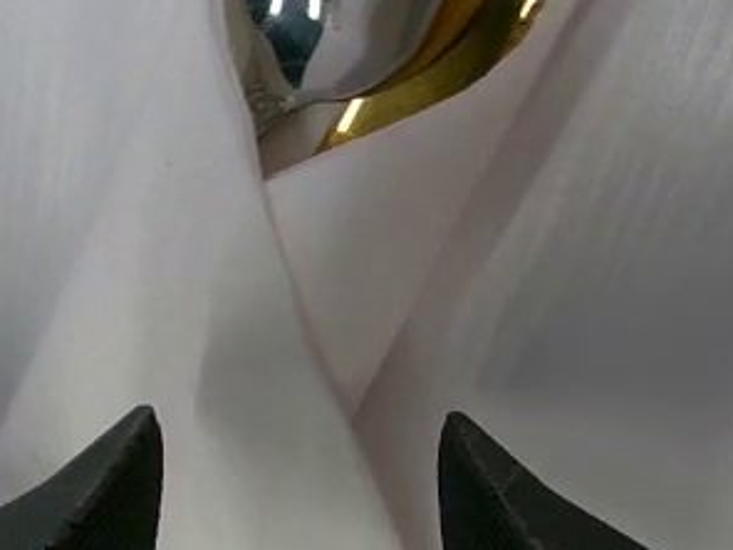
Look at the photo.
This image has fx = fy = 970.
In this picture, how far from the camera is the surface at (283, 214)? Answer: The camera is 16 cm from the surface at (283, 214).
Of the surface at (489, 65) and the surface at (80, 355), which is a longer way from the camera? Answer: The farther one is the surface at (80, 355).
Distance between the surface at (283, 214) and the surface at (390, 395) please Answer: Somewhere around 3 cm.
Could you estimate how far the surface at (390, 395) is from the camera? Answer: The camera is 16 cm from the surface at (390, 395).
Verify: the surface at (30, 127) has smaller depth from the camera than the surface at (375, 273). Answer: No
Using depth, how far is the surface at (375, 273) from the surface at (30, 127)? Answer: Just about 8 cm.
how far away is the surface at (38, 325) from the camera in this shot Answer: 19 cm, roughly.
